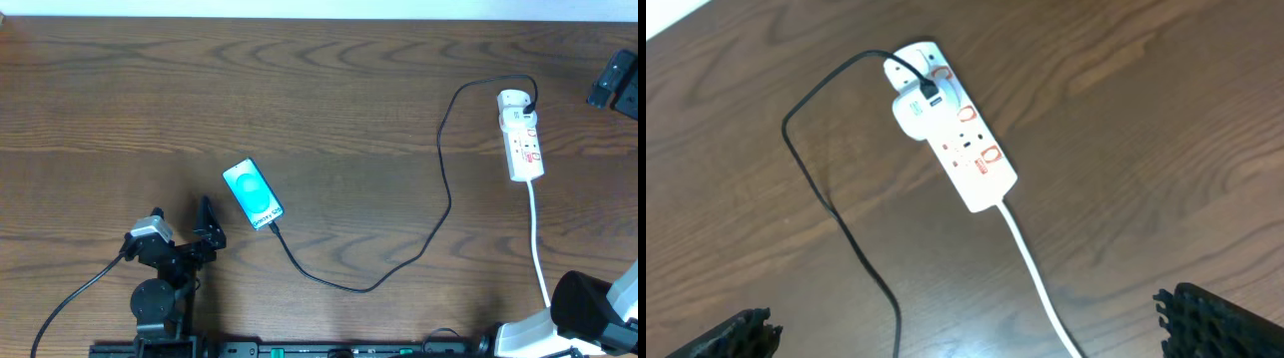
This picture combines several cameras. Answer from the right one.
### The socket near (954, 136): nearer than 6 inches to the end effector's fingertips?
No

